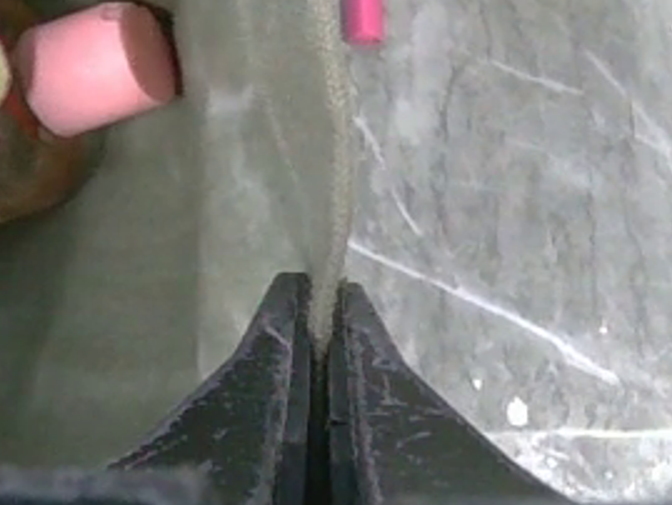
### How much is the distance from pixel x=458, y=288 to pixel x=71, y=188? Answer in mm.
125 mm

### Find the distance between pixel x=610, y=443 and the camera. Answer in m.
Its depth is about 0.310 m.

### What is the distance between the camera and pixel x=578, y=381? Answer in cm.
Roughly 31.3 cm from the viewpoint.

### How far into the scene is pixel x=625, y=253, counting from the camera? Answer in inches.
Looks like 12.4 in.

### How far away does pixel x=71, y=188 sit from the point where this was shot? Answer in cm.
Pixel x=71, y=188 sits about 27.6 cm away.

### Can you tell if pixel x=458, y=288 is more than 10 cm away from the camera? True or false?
True.

